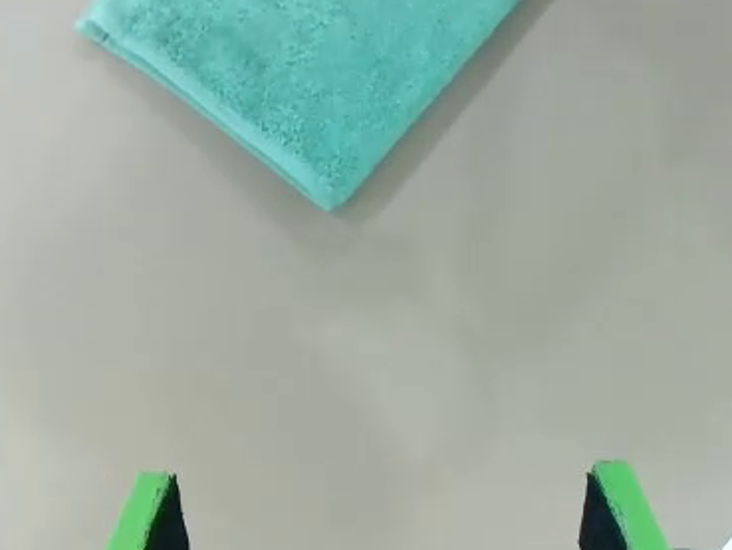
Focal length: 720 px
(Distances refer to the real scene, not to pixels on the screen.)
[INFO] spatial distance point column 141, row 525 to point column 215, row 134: 24.6 centimetres.
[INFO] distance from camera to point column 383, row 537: 32.4 centimetres.
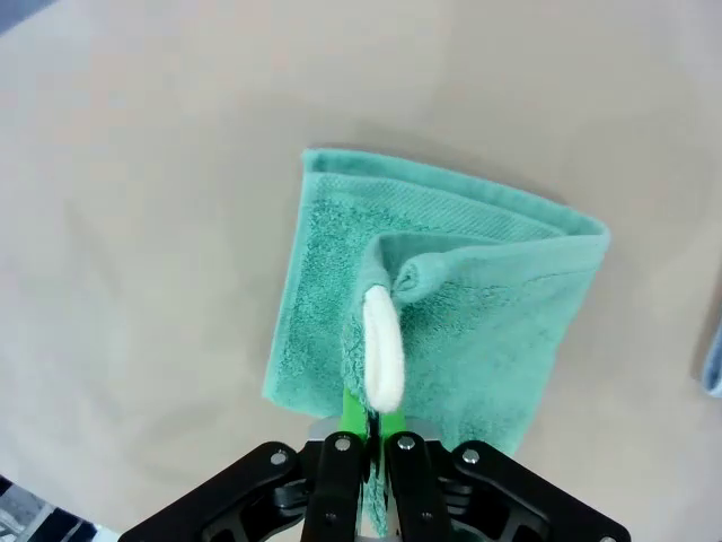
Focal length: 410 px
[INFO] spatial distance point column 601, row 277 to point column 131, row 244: 32.3 centimetres.
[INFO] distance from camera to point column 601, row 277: 23.1 centimetres.
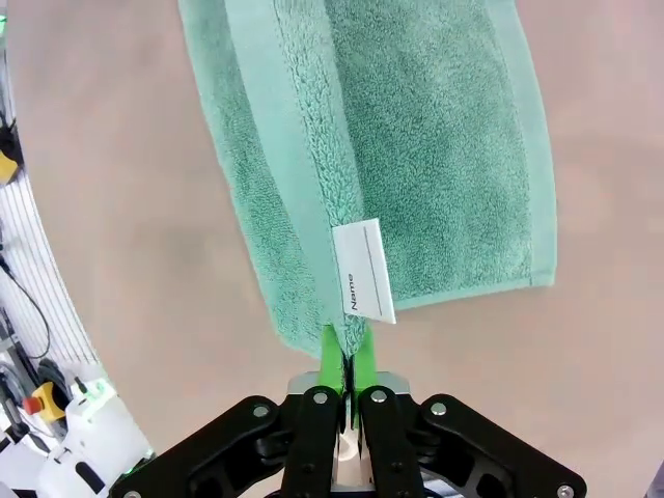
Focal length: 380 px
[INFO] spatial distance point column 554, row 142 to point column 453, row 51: 7.8 centimetres.
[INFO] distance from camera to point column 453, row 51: 18.1 centimetres.
